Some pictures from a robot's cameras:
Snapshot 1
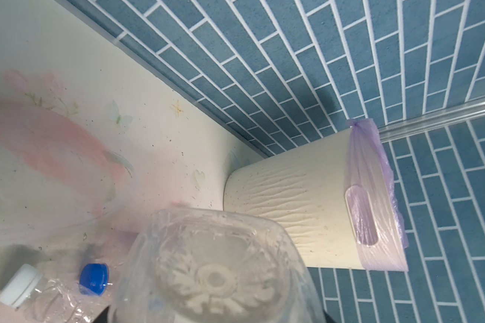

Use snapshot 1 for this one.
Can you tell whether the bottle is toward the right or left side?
left
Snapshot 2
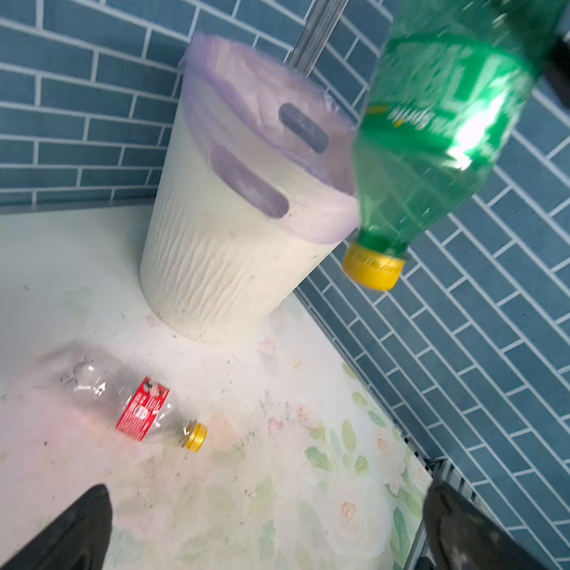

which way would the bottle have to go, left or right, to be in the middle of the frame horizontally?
left
